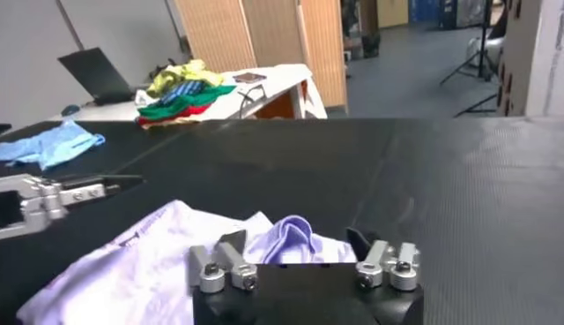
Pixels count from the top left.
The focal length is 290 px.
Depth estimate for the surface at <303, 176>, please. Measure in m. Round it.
0.43
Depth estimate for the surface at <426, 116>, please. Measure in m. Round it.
2.33
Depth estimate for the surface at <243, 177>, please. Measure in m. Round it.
0.47
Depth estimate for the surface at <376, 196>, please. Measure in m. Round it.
0.35
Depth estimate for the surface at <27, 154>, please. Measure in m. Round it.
0.89
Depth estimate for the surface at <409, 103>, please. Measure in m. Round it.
2.63
